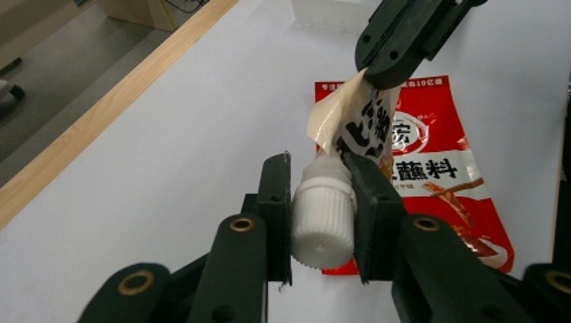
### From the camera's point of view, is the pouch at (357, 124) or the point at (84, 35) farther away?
point at (84, 35)

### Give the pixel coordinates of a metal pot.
Not in the image

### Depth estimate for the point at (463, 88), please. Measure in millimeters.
345

